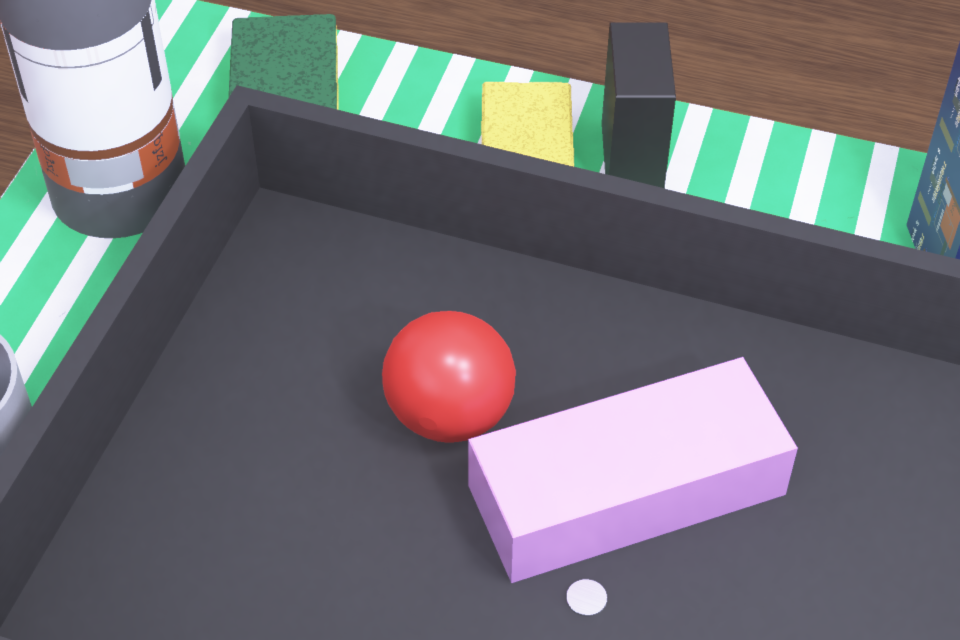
Input: Give me the depth of the coin @ (586, 597).
Output: 887 millimeters
Input: What depth would a depth sensor at the camera report for the box @ (638, 102)?
Output: 1015 millimeters
Input: Tell me if the surface at (691, 98) is beyond 970 millimeters from the camera.
Output: yes
Input: Camera-wise, the surface at (651, 271) or the surface at (0, 50), which is closer?
Output: the surface at (651, 271)
Input: distance from the box @ (638, 102) to the coin @ (586, 597)?
Output: 309 millimeters
Input: From the camera, how far is the surface at (98, 363)?
Output: 910 millimeters
Input: How far is the surface at (640, 71) located from the surface at (691, 98)?
Output: 1235 millimeters
